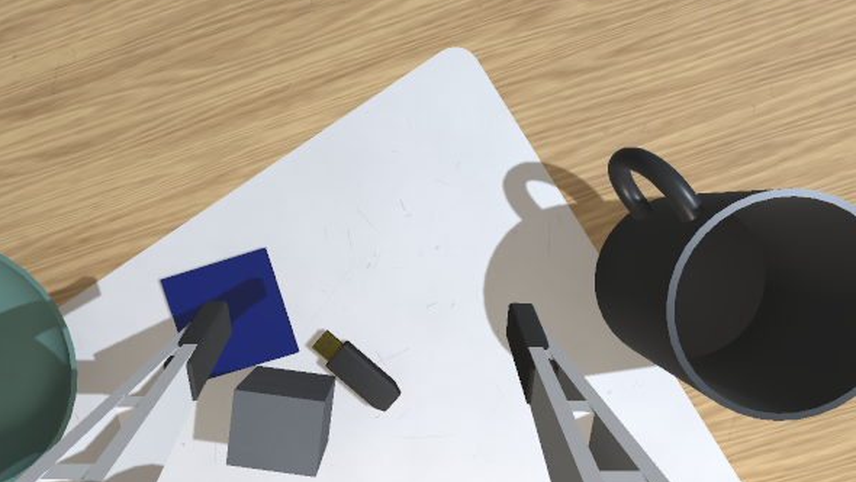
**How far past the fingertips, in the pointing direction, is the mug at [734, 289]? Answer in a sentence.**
Along the gripper's pointing direction, the mug at [734, 289] lies ahead of the fingertips by 0.132 m.

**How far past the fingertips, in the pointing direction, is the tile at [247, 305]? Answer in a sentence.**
Along the gripper's pointing direction, the tile at [247, 305] lies ahead of the fingertips by 0.131 m.

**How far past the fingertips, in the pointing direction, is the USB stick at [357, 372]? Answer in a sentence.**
Along the gripper's pointing direction, the USB stick at [357, 372] lies ahead of the fingertips by 0.113 m.

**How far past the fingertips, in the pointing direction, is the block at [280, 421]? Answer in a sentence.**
Along the gripper's pointing direction, the block at [280, 421] lies ahead of the fingertips by 0.078 m.

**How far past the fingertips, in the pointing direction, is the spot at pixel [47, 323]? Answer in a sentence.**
Along the gripper's pointing direction, the spot at pixel [47, 323] lies ahead of the fingertips by 0.124 m.

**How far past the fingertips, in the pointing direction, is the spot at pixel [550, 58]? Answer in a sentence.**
Along the gripper's pointing direction, the spot at pixel [550, 58] lies ahead of the fingertips by 0.178 m.

